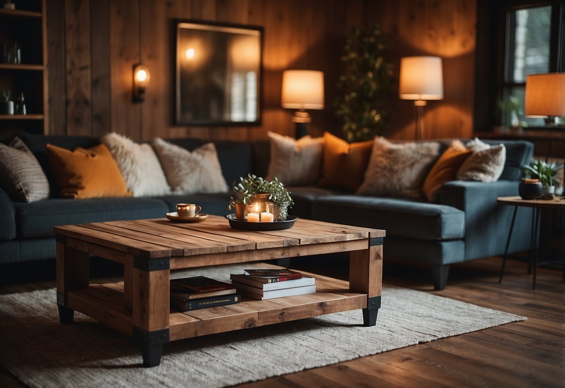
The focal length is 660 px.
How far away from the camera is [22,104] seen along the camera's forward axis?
462cm

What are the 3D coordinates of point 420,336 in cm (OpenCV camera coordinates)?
(60, 62, 289)

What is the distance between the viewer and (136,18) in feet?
17.3

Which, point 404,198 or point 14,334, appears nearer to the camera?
point 14,334

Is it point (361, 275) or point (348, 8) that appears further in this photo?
point (348, 8)

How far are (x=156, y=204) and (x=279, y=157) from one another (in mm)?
1306

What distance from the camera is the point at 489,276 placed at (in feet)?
14.2

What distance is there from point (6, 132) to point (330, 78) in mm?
3152

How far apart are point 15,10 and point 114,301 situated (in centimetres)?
256

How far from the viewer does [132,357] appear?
2.56m

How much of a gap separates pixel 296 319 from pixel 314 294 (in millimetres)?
155

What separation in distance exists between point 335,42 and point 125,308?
4.53m

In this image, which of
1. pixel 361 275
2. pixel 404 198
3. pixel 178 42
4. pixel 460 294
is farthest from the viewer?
pixel 178 42

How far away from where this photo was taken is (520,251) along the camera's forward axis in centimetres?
441

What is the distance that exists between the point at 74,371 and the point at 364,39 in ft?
14.9

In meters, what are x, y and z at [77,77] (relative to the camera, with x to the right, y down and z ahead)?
(-1.55, -0.88, 5.02)

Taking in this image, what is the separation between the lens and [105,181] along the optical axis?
434 centimetres

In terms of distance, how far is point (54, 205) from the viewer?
388cm

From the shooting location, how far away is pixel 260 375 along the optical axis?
7.79ft

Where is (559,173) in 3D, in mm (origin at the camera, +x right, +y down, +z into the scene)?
(2023, -152, 4859)

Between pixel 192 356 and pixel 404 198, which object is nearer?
pixel 192 356

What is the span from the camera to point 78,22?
4.98 meters

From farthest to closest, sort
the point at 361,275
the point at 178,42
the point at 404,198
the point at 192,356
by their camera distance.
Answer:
1. the point at 178,42
2. the point at 404,198
3. the point at 361,275
4. the point at 192,356
